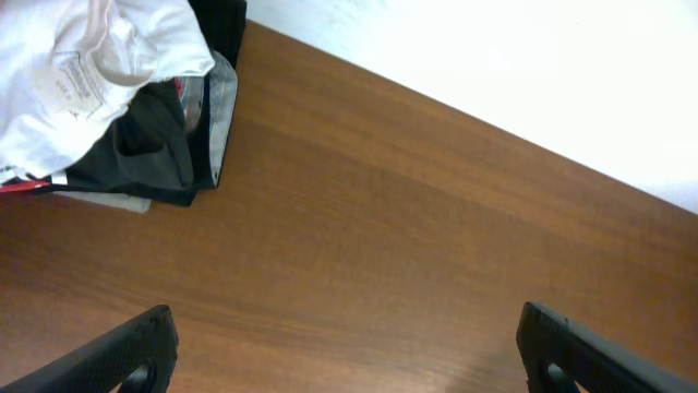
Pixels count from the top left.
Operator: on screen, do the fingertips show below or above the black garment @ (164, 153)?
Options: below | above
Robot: below
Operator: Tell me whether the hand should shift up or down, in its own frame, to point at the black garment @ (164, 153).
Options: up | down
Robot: down
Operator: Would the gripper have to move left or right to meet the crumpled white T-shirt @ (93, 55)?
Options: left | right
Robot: left
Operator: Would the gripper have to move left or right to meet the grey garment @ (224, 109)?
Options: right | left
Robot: left
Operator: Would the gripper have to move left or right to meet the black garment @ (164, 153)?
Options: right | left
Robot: left
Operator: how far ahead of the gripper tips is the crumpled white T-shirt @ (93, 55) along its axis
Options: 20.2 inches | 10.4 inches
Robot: 10.4 inches
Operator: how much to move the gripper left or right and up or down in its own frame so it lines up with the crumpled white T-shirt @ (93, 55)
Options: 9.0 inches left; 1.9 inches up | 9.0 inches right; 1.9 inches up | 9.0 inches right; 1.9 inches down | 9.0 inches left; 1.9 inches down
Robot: 9.0 inches left; 1.9 inches up
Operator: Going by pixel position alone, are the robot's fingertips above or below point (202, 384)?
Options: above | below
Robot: above
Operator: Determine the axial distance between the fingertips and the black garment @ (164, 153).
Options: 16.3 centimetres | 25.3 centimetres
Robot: 25.3 centimetres
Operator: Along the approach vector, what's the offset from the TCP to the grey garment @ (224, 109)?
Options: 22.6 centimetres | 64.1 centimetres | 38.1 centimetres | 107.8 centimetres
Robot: 38.1 centimetres
